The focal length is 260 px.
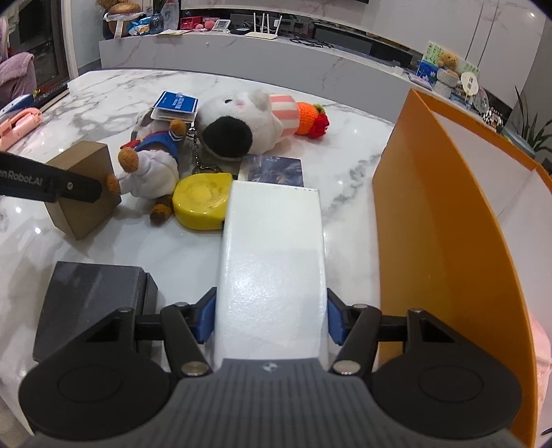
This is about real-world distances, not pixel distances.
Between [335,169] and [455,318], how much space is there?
0.704ft

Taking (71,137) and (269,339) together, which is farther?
(71,137)

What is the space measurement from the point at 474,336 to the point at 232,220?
0.125 m

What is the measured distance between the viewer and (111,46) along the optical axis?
59.28 inches

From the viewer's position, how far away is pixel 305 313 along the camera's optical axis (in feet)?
0.369

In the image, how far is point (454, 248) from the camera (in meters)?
0.104

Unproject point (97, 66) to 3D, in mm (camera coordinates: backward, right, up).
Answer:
(-1737, -1782, 1698)

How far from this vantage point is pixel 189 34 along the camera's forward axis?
132.8 centimetres

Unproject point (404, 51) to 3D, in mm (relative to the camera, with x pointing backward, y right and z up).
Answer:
(-1351, 953, 1331)

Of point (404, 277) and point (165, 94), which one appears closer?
point (404, 277)

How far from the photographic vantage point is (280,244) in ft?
0.418

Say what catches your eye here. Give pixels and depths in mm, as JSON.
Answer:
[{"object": "yellow round case", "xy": [200, 200], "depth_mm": 197}, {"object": "open orange box", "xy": [435, 213], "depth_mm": 129}, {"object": "white box", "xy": [273, 255], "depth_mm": 124}, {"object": "blue booklet", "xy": [176, 103], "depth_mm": 208}, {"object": "white plush", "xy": [248, 117], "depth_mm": 210}, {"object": "dark card", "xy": [273, 169], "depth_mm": 224}]

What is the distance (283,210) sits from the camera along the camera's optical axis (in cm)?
13.7

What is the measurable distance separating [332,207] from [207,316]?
167 millimetres

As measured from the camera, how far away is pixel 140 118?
208 mm

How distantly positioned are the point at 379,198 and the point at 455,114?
0.402 ft

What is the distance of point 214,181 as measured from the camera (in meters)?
0.211
